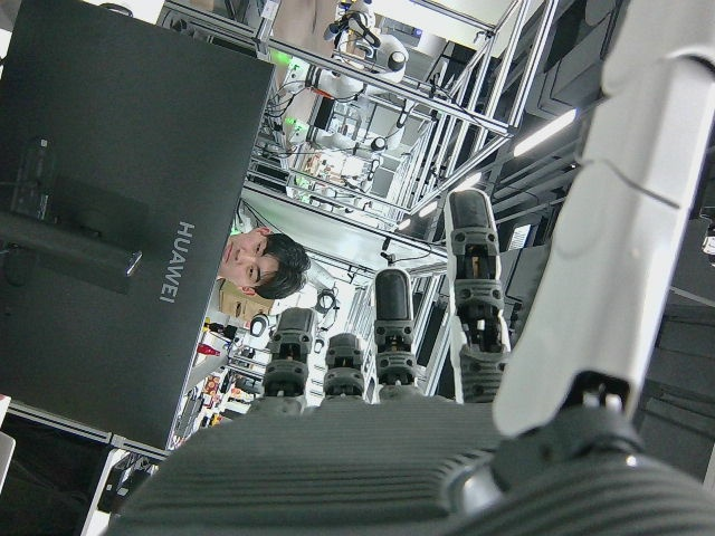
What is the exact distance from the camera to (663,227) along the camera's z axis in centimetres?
8.6

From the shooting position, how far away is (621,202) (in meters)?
0.09

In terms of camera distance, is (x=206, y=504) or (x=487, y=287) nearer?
(x=206, y=504)

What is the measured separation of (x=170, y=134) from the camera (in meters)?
0.64

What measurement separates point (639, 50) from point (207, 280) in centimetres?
60.1

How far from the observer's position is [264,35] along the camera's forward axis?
2165 millimetres

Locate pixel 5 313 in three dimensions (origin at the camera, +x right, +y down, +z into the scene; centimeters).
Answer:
(-43.8, 5.2, 63.8)

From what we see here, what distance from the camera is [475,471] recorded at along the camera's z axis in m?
0.10

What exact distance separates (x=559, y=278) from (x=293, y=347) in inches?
5.80

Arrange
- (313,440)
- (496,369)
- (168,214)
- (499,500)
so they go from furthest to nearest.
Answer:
(168,214) → (496,369) → (313,440) → (499,500)

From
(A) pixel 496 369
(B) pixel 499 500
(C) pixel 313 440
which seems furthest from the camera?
(A) pixel 496 369

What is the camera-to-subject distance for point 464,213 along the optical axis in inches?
8.31

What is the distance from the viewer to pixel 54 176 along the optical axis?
2.076ft

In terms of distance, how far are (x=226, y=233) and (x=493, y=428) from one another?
568 millimetres

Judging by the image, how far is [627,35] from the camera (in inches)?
3.81

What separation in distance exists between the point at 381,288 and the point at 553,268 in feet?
0.60

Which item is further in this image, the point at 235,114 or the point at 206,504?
the point at 235,114

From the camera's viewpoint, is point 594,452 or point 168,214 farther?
point 168,214

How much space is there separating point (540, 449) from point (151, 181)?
2.075 ft

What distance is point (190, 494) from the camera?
0.312ft

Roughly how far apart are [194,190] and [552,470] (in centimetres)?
61.6

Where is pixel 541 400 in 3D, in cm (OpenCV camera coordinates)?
(3.2, 2.3, 9.1)

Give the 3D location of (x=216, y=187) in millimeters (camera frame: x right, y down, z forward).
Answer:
(-176, -104, 637)
